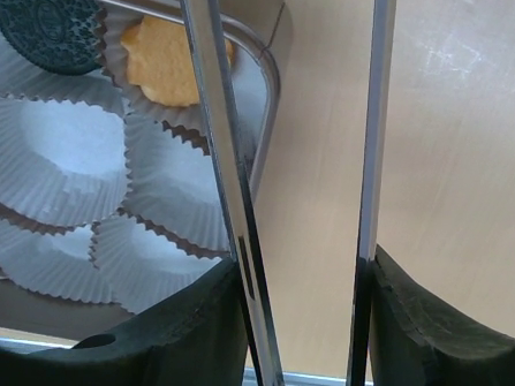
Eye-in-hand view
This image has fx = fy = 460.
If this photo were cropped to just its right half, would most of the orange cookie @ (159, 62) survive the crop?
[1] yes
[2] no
2
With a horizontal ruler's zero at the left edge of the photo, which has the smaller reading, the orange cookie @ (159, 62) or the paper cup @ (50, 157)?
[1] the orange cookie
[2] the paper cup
2
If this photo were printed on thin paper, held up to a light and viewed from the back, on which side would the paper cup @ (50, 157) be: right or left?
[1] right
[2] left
1
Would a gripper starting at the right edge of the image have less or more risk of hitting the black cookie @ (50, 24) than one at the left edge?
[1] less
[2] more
1
